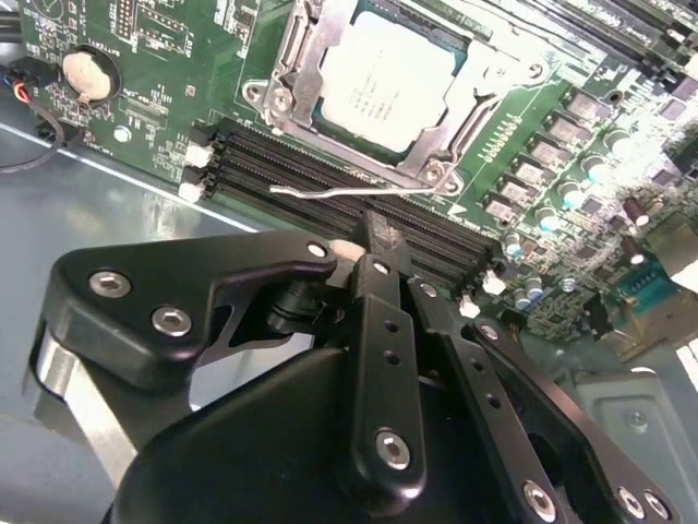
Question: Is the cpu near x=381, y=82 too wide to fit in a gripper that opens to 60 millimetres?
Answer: No

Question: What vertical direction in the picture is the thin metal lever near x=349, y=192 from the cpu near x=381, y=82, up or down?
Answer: down

